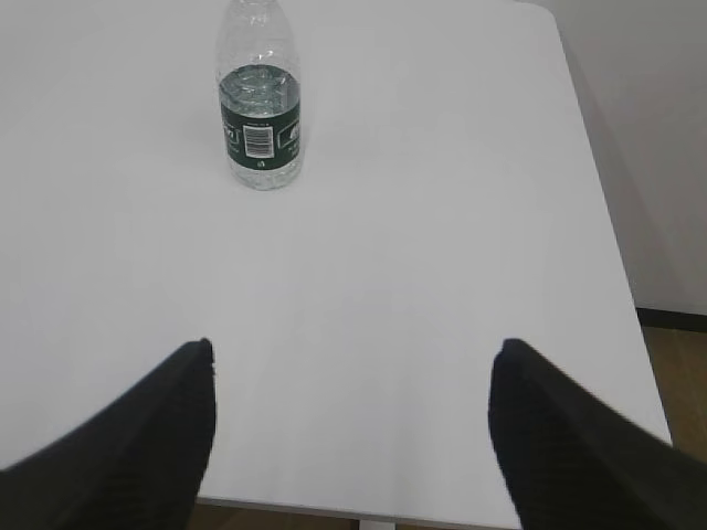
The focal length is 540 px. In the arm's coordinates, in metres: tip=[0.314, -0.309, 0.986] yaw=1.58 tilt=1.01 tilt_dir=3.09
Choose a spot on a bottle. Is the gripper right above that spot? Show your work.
Bottle: pixel (257, 99)
Going straight down, the gripper lands at: (308, 508)
Gap right in the image ≈ -0.045 m
Gap up in the image ≈ 0.247 m
Image right, in the arm's axes = (cos(yaw), sin(yaw)) = (cos(1.58), sin(1.58)) = (-0.009, 1.000)
Image up, in the arm's axes = (-sin(yaw), cos(yaw)) = (-1.000, -0.009)
Move = gap right × image right + gap up × image up = -0.045 × (-0.009, 1.000) + 0.247 × (-1.000, -0.009) = (-0.247, -0.047) m
Target = tip + move = (0.314, -0.309) + (-0.247, -0.047) = (0.067, -0.356) m
Length of the move = √((-0.247)² + (-0.047)²) = 0.251 m
Lined up (within 0.02 m)? 0.251 ≥ 0.02, so no
